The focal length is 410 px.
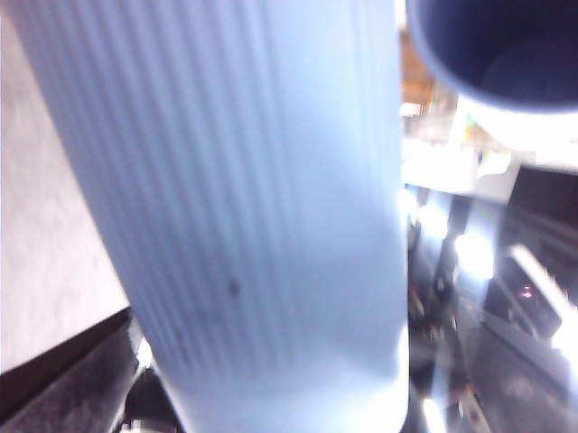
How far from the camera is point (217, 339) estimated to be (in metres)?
0.076

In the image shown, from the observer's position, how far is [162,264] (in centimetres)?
7.1

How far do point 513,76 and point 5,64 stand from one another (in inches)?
8.65

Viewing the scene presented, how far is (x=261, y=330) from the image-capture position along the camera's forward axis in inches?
2.95

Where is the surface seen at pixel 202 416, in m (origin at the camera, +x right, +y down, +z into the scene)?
(-0.022, 0.044, 0.091)

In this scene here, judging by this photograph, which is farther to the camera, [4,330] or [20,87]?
[4,330]

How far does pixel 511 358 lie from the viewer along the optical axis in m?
0.091

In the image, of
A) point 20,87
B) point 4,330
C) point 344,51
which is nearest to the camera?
point 344,51

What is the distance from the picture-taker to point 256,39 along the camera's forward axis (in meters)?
0.054

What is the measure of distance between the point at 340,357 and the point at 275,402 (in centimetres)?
1.7

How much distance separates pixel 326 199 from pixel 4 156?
0.199 m

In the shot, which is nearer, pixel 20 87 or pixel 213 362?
pixel 213 362

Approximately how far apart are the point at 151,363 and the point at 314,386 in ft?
0.149

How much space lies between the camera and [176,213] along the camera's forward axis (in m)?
0.065

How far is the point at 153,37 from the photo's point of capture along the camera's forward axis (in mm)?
53

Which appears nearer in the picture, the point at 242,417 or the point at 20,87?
the point at 242,417

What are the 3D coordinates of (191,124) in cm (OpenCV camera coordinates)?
(-1.5, -1.3, 5.8)

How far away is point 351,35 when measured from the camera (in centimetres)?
5.9

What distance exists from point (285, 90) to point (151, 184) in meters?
0.025

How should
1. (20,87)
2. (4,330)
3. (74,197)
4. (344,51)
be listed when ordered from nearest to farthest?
1. (344,51)
2. (20,87)
3. (4,330)
4. (74,197)

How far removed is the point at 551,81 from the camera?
0.523 ft

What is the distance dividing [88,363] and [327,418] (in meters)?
0.053

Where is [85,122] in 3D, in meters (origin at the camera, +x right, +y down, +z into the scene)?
(-0.032, -0.014, 0.061)
